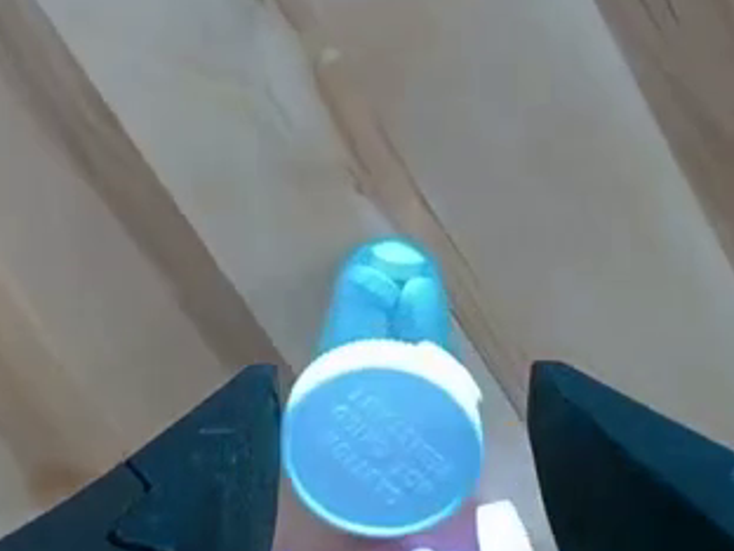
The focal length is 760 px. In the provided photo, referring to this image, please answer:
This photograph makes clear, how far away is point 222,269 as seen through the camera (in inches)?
6.18

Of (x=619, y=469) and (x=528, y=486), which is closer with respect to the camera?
(x=619, y=469)

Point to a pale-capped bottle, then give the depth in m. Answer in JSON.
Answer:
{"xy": [384, 443], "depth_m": 0.101}

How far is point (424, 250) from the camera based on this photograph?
153 mm

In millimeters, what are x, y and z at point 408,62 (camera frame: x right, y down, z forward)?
(8, -40, 142)

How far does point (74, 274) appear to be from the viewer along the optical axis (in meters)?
0.159

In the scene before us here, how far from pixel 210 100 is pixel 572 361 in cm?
9.0

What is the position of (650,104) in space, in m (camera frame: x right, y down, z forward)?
(0.053, -0.032, 0.142)

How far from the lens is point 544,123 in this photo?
144 millimetres

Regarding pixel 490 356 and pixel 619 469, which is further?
pixel 490 356

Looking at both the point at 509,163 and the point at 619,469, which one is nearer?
the point at 619,469

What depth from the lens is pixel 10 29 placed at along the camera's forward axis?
0.470ft

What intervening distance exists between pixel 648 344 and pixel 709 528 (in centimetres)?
9.6

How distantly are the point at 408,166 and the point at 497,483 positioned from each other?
0.074 meters

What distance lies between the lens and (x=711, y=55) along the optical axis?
5.46 inches

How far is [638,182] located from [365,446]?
81 millimetres

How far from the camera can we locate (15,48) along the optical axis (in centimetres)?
14.4

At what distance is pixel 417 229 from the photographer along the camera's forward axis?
0.152 m
